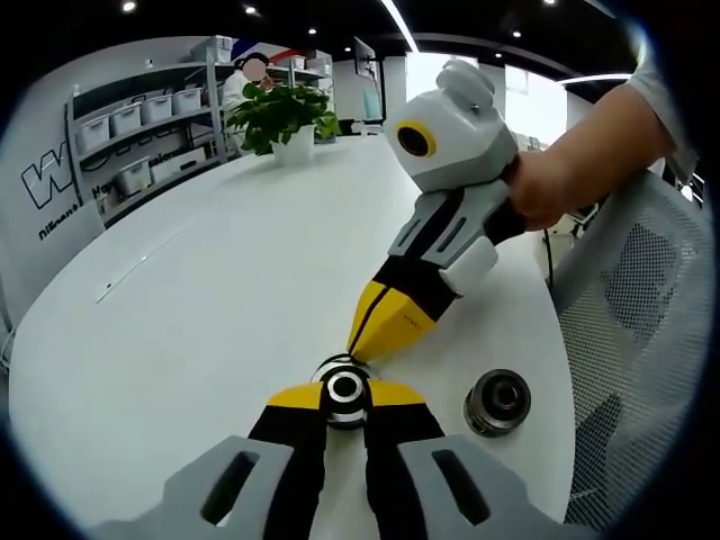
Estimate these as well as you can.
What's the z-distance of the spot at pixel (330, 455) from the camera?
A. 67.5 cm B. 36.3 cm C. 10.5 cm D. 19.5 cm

C. 10.5 cm

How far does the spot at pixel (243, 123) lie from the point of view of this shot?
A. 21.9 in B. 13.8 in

A. 21.9 in

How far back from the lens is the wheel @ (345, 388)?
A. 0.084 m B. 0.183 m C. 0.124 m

C. 0.124 m

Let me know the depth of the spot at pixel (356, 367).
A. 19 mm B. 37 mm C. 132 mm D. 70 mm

C. 132 mm

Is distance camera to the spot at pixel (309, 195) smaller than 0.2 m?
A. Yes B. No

B. No

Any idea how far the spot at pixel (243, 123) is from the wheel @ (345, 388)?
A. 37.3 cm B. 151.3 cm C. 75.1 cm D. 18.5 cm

C. 75.1 cm

